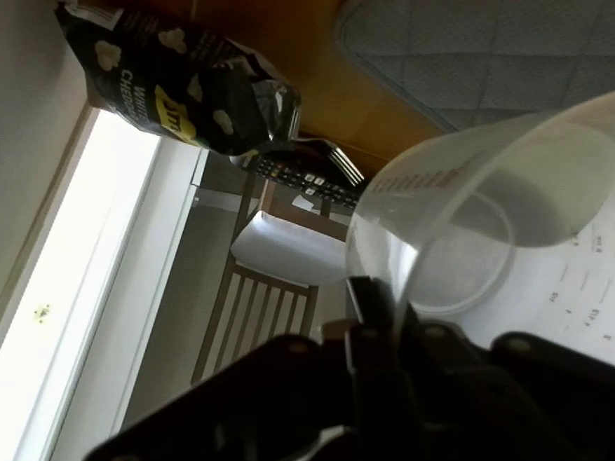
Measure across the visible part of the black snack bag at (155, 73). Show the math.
Physical size ≈ 16.5 cm
Edge pixels: (71, 48), (298, 115)
Size in pixels = √((298 − 71)² + (115 − 48)²) = 237 px
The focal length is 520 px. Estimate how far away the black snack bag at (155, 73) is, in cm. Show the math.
Depth = focal length × physical size ÷ size in pixels = 520 × 16.5 ÷ 237 = 36.2 cm
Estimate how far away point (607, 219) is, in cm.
19.2
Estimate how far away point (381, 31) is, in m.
0.329
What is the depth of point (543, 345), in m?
0.123
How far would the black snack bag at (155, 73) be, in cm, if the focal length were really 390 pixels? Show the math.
Depth = focal length × physical size ÷ size in pixels = 390 × 16.5 ÷ 237 = 27.2 cm
